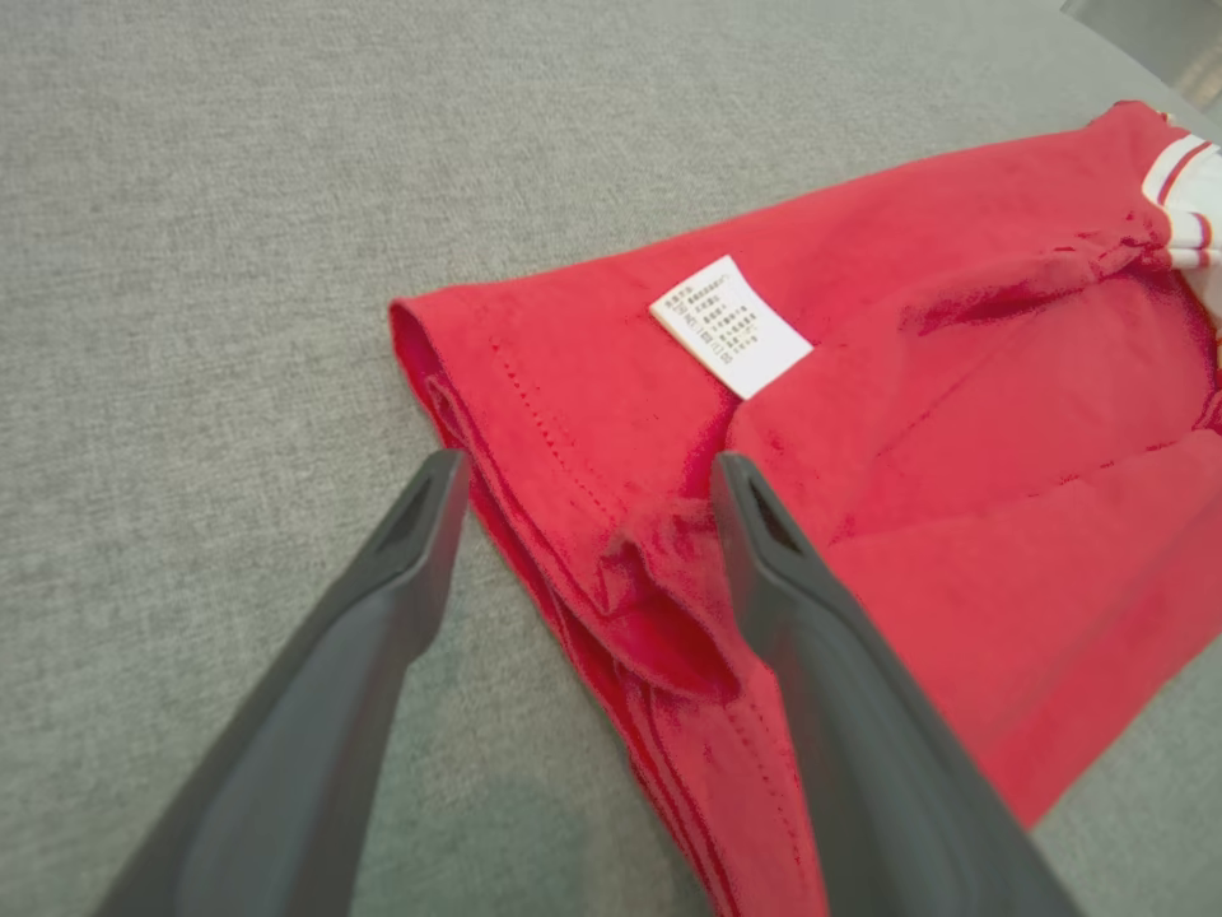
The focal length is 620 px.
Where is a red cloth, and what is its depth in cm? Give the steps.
Location: (965, 382)
Endpoints: (826, 189), (1080, 773)
Apparent size = sqrt((1080 - 826)^2 + (773 - 189)^2) = 637 px
Physical size ≈ 17.6 cm
Depth = focal length * physical size / apparent size = 620 * 17.6 / 637 = 17.1 cm
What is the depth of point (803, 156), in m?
0.219
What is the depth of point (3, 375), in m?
0.116
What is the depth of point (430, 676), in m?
0.112
